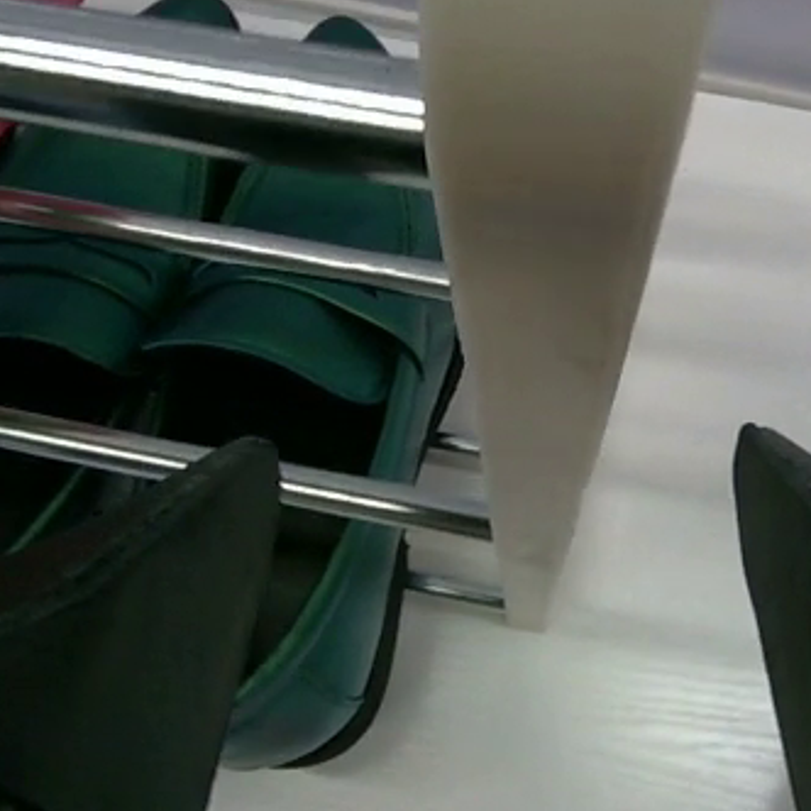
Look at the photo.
Query: Please report the left/right offset of the dark teal slip-on at <13, 316> from the gripper.
Result: 6.4 inches to the left
Query: What side-to-side motion aligns the claw with the chrome rod at <150, 79>?
Result: 0.9 inches to the left
Query: how far away is the chrome rod at <150, 79> from the camera in this shot
Result: 2.8 inches
